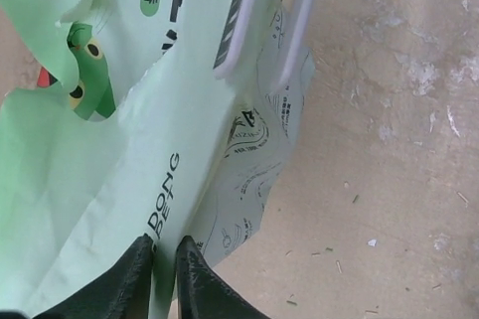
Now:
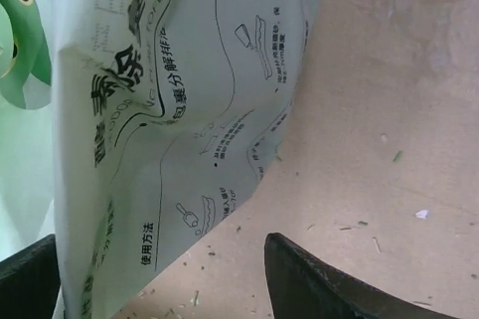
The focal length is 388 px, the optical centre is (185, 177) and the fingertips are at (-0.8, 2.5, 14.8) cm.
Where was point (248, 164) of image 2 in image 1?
[257, 200]
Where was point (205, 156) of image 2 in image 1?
[236, 191]
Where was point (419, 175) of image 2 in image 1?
[371, 213]
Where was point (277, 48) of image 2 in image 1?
[285, 112]
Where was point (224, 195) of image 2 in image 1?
[246, 225]
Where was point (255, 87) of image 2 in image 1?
[271, 141]
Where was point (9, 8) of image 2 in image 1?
[79, 59]
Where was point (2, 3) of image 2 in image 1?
[73, 53]
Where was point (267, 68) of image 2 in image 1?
[278, 126]
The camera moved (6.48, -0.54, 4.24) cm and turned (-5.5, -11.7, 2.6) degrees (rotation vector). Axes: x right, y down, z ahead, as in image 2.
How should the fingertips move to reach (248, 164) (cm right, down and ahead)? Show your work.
Same point in image 1: (257, 200)
Lens distortion: small
Without the rotation = (257, 200) rotated by (5.5, 11.7, -2.6) degrees = (344, 157)
Shift in x = 344 - 248 = 96 px
Pixels from centre = 344 - 185 = 159 px
Depth = (focal length * move right - pixels from centre * move ahead) / shift = (388 * 6.48 - 159 * 4.24) / 96 = (2514.24 - 674.16) / 96 = 1840.08 / 96 = 19.2 cm
Right of the camera = (x - centre x) * depth / focal length = (248 - 185) * 19.2 / 388 = 3.1 cm
Down from the camera = (y - centre y) * depth / focal length = (164 - 177) * 19.2 / 388 = -0.6 cm
From the fingertips = (right, down, depth) - fingertips = (3.1, -0.6, 19.2) - (-0.8, 2.5, 14.8) = (3.9, -3.1, 4.4) cm
Between the fingers? no
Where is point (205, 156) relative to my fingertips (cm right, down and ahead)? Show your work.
Same point in image 1: (236, 191)
Lens distortion: small
Without the rotation = (236, 191) rotated by (5.5, 11.7, -2.6) degrees = (320, 149)
Shift in x = 320 - 205 = 115 px
Pixels from centre = 320 - 185 = 135 px
Depth = (focal length * move right - pixels from centre * move ahead) / shift = (388 * 6.48 - 135 * 4.24) / 115 = (2514.24 - 572.4) / 115 = 1941.84 / 115 = 16.9 cm
Right of the camera = (x - centre x) * depth / focal length = (205 - 185) * 16.9 / 388 = 0.9 cm
Down from the camera = (y - centre y) * depth / focal length = (156 - 177) * 16.9 / 388 = -0.9 cm
From the fingertips = (right, down, depth) - fingertips = (0.9, -0.9, 16.9) - (-0.8, 2.5, 14.8) = (1.7, -3.4, 2.1) cm
Between the fingers? no
